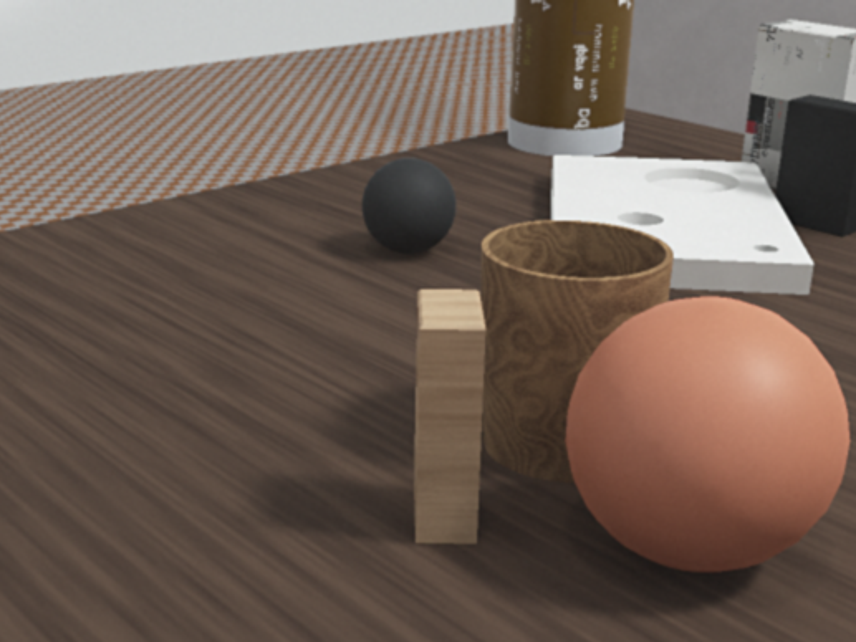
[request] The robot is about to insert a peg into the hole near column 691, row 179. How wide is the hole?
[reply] 0.045 meters.
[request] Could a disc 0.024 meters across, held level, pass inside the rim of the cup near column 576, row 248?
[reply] Yes.
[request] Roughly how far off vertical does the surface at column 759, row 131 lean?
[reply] 0°.
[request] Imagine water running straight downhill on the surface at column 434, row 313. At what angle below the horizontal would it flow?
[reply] 0°.
